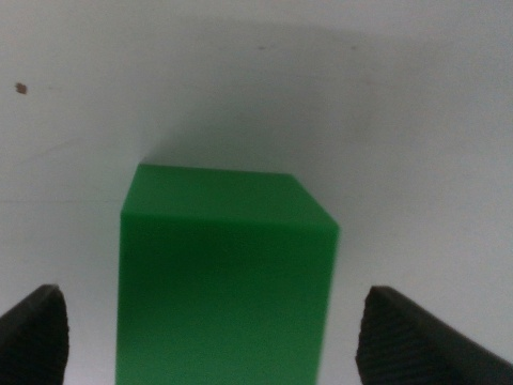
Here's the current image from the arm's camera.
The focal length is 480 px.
Where does the green cube at [226, 273] sit laterally compared with the fingertips (mm)? Answer in a sentence.
Measured sideways from the fingers, the position of the green cube at [226, 273] is 3 mm to the right.
